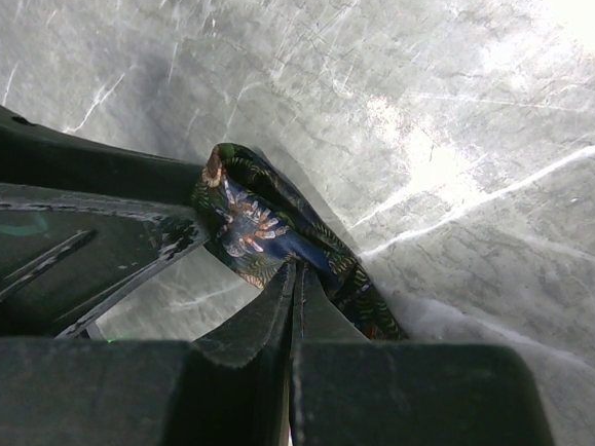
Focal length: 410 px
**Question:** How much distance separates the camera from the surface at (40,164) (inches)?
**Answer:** 6.4 in

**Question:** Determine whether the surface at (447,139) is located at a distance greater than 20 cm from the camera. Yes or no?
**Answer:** no

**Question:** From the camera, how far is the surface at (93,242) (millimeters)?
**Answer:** 134 mm

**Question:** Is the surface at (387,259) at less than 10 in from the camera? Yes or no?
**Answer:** yes

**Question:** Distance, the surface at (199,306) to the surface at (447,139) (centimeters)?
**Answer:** 16.0 cm

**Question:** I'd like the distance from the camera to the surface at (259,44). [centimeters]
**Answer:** 15.3 cm

